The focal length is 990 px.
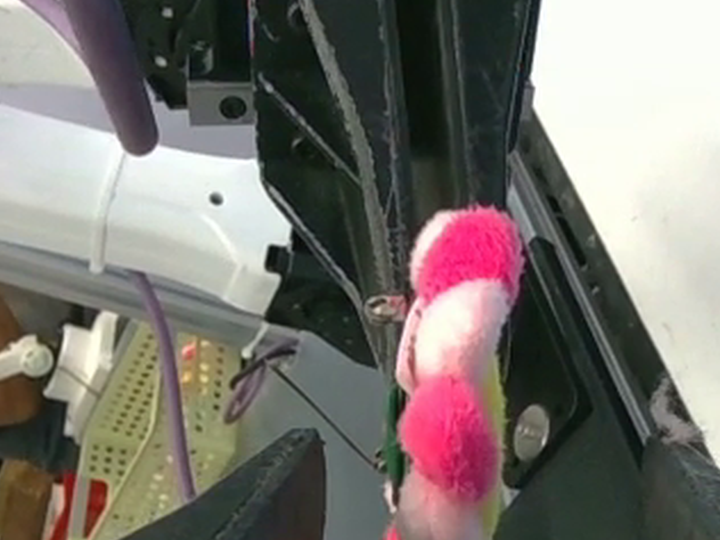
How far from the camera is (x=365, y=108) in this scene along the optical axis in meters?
0.174

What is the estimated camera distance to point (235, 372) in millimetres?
934

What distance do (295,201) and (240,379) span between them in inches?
26.71

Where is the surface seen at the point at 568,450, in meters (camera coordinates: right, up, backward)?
(0.105, -0.091, -0.485)

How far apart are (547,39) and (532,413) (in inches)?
10.52

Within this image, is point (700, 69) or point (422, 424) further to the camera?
point (700, 69)

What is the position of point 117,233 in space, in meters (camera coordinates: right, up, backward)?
(-0.111, 0.016, -0.483)

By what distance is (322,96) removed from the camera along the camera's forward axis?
20.9cm

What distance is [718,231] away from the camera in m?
0.436

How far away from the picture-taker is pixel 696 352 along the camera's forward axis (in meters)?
0.426

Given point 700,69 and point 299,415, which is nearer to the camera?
point 700,69

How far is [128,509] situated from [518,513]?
0.576 meters

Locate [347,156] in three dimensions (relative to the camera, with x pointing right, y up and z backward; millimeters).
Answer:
(-2, 23, -207)

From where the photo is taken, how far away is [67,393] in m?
1.520

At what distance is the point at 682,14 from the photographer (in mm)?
514

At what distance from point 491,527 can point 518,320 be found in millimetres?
422

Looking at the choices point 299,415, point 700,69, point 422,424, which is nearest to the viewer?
point 422,424

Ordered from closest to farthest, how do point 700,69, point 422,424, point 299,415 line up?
point 422,424, point 700,69, point 299,415

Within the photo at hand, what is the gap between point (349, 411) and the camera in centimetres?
74.9

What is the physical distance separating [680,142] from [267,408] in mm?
522

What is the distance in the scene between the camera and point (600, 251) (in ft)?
1.700
